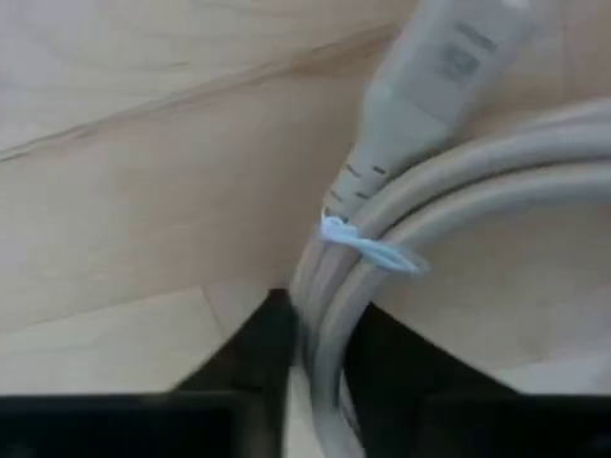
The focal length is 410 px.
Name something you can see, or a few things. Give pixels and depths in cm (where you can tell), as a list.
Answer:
- coiled grey USB cable [462,166]
- white twist tie [373,248]
- plug [437,64]: 7.7 cm

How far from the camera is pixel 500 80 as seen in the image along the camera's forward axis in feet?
0.277

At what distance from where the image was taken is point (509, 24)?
72 mm

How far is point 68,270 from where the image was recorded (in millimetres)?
100

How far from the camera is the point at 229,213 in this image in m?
0.093

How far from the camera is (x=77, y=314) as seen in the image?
105mm

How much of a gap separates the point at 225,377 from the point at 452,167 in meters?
0.057

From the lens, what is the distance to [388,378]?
6.9 cm

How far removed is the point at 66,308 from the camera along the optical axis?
105 millimetres

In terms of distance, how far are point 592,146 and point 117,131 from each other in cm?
9.4

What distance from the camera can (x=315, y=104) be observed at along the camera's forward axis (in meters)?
0.083

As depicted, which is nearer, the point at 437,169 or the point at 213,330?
the point at 437,169

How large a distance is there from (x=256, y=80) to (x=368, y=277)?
46 mm

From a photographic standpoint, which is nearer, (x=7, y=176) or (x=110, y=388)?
(x=7, y=176)

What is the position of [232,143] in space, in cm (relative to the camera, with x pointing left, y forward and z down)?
(1.6, 8.7, -1.8)

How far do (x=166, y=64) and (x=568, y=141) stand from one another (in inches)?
3.08

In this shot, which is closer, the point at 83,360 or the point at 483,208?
the point at 483,208

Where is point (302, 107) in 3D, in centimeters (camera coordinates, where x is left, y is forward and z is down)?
(0.1, 8.2, -2.4)
